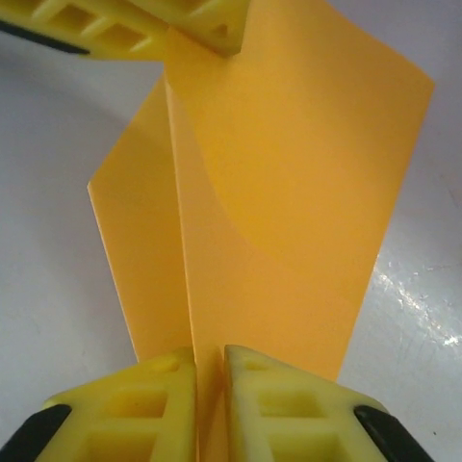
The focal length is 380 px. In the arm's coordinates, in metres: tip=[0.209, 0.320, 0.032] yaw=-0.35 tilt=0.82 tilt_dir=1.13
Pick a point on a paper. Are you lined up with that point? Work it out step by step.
Paper: pixel (287, 213)
Going straight down, the gripper lands at: (213, 366)
Error right in the picture ≈ 0.026 m
Error up in the picture ≈ 0.048 m
Picture right, in the arm's axes = (cos(yaw), sin(yaw)) = (cos(-0.35), sin(-0.35)) = (0.939, -0.343)
Picture up, in the arm's axes = (-sin(yaw), cos(yaw)) = (0.343, 0.939)
Move = error right × picture right + error up × picture up = 0.026 × (0.939, -0.343) + 0.048 × (0.343, 0.939) = (0.041, 0.036) m
Goal = tip + move = (0.209, 0.320) + (0.041, 0.036) = (0.250, 0.356) m
Distance to move = √(0.041² + 0.036²) = 0.055 m
Lined up (within 0.02 m)? 0.055 ≥ 0.02, so no
